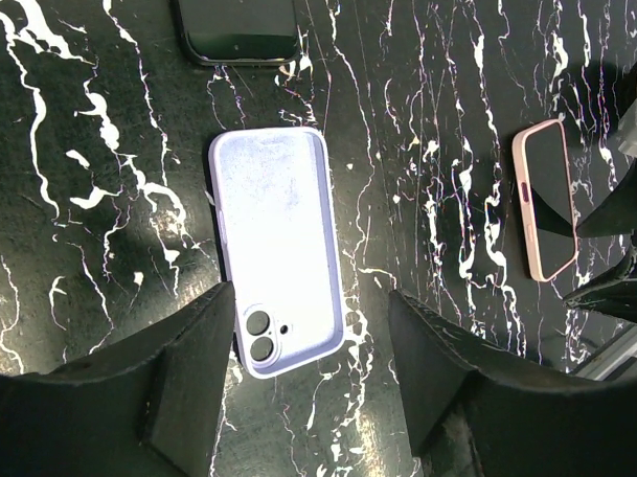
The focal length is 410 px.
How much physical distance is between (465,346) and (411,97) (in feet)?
0.860

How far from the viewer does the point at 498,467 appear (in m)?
0.066

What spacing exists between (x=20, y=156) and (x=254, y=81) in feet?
0.425

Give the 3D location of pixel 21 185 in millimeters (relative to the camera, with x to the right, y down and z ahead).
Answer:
(-141, -25, 191)

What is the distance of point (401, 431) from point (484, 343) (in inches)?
10.90

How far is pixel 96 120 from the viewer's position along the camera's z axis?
20.5cm

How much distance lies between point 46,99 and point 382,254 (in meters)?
0.226

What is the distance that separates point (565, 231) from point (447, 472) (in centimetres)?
42.7

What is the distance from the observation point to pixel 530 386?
0.062 m

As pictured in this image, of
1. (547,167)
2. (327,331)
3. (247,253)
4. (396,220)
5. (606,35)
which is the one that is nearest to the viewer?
(247,253)

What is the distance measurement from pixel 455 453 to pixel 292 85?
0.232 m

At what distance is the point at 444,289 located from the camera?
0.346m

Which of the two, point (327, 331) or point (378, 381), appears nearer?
point (327, 331)

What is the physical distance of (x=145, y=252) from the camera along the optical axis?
0.729 feet

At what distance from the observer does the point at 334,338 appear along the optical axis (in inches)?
11.23

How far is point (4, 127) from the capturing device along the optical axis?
0.612 ft

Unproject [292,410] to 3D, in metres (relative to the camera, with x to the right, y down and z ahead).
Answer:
(-0.018, 0.118, 0.278)

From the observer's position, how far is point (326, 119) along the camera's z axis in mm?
275

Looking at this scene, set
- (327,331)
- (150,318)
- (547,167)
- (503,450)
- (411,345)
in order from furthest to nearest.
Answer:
(547,167) > (327,331) > (150,318) > (411,345) > (503,450)

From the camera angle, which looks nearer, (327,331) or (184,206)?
(184,206)

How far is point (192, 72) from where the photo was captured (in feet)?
0.748

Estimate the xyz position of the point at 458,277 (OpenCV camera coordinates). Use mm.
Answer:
(122, 34, 355)
